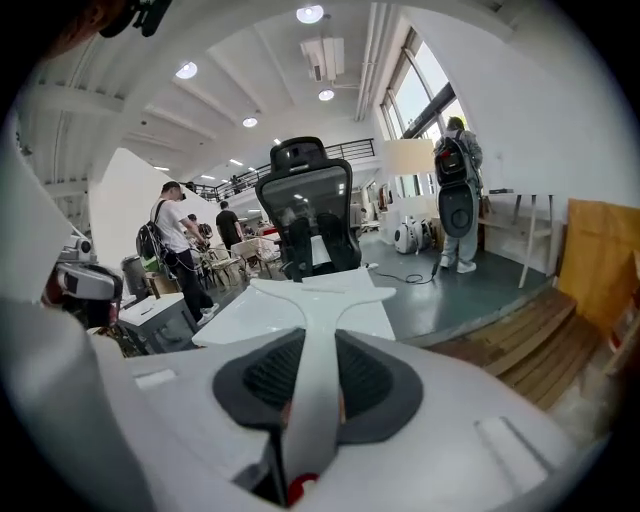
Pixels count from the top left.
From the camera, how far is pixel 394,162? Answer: Around 2330 mm.
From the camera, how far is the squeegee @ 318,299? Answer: Around 120 mm.
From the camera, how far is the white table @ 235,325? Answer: Around 446 mm.
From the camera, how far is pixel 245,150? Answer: Around 5082 mm.
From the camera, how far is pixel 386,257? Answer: Around 2147 mm.
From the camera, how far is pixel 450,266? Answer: Around 1389 mm.
